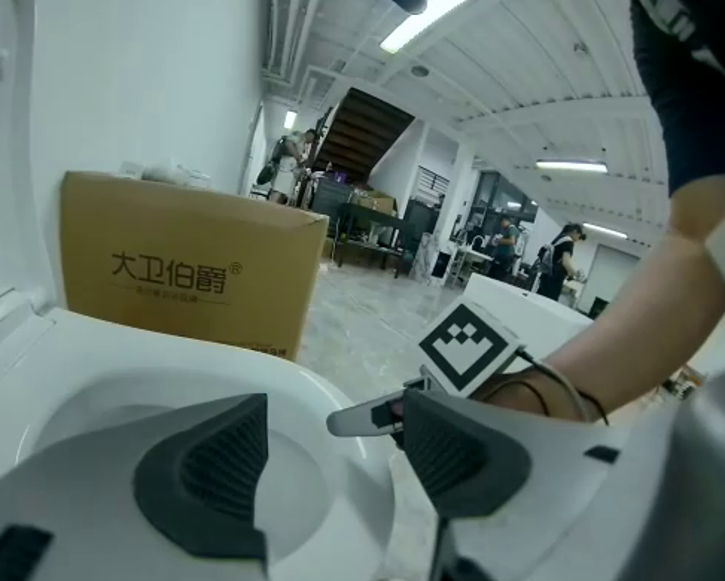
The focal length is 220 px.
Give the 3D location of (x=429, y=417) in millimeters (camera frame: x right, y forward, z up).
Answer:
(26, 79, -48)

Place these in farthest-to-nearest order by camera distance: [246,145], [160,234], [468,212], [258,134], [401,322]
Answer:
1. [468,212]
2. [258,134]
3. [246,145]
4. [401,322]
5. [160,234]

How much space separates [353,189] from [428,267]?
5.648 feet

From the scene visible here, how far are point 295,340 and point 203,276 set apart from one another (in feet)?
1.137

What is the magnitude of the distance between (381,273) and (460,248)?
162.0 centimetres

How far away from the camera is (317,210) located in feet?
10.354

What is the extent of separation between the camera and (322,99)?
124.49 inches

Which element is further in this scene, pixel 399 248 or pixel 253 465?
pixel 399 248

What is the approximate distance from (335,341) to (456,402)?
1188mm

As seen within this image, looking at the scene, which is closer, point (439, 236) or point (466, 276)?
point (439, 236)

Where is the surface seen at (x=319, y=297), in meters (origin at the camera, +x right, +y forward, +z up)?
(-0.345, 1.772, -0.056)

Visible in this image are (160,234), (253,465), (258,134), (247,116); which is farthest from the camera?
(258,134)

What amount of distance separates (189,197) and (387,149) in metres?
4.533

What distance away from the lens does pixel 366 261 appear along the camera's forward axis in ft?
11.616

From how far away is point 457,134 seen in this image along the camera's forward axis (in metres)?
3.283

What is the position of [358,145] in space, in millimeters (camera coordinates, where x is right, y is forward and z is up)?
(-30, 3914, 2845)

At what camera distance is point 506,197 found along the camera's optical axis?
179.94 inches

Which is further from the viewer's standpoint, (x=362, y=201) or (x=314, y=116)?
(x=314, y=116)

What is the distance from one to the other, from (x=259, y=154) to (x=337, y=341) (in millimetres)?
4673

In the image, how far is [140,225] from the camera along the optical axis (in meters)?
0.394

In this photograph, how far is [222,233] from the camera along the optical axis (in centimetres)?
48.9

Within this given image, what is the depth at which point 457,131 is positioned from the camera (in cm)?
325.8

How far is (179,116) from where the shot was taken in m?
0.786
